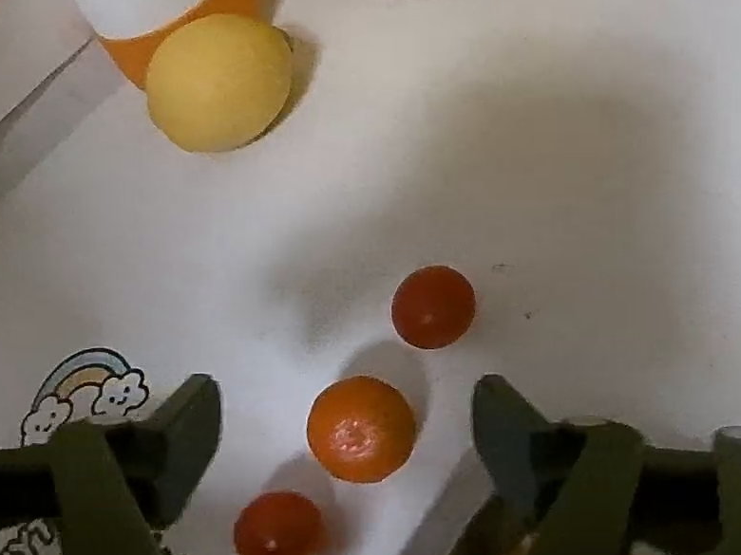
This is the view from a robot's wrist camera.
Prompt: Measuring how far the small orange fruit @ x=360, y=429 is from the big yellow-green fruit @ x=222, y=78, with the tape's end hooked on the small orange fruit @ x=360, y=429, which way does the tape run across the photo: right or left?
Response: left

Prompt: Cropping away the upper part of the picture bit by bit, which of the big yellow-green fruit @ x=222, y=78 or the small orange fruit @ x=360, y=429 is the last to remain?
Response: the small orange fruit

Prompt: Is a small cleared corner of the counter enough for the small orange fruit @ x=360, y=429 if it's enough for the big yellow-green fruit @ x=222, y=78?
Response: yes

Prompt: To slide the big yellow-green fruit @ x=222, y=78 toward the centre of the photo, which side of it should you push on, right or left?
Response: left

